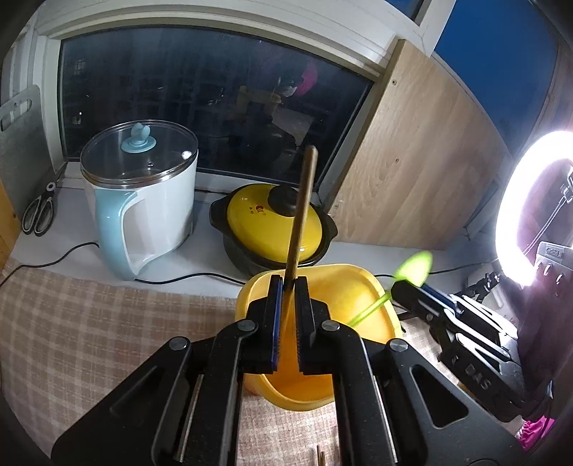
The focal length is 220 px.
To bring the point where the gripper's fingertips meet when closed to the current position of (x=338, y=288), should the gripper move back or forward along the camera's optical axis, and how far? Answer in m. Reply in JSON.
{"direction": "forward", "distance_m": 0.089}

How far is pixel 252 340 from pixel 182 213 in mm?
246

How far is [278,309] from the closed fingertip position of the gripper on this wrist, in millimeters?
39

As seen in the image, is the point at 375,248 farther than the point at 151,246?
Yes

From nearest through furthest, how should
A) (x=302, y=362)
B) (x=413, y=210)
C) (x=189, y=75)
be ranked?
(x=302, y=362) < (x=189, y=75) < (x=413, y=210)

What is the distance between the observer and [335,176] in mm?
399

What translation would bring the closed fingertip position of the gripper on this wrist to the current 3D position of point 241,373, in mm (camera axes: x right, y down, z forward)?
(-15, 15, -69)

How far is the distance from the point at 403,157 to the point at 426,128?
0.076 meters

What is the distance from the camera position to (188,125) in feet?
1.163

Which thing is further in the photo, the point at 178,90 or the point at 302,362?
the point at 178,90

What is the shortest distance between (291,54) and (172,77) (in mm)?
206

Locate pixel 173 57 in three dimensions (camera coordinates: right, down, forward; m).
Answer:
(-0.189, -0.281, 0.248)

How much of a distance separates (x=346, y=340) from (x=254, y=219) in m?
0.230

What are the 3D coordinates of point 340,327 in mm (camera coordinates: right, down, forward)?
(20, 39, 77)

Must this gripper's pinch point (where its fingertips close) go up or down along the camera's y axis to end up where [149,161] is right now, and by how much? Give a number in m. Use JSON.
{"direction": "up", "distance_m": 0.109}

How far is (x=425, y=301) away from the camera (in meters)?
0.128

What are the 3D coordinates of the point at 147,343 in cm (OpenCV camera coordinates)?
(-17.1, 14.2, 20.2)

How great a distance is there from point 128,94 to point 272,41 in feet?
0.889

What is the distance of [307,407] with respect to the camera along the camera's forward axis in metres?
0.111

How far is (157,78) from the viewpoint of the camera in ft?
0.879

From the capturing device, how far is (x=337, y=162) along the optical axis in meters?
0.432

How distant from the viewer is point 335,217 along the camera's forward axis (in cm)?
41.9

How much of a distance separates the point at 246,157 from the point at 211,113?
0.392 ft

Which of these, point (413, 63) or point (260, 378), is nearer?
point (260, 378)

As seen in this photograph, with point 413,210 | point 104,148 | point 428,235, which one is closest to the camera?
point 104,148

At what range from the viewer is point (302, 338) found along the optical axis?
75mm

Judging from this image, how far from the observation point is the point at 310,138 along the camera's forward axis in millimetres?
426
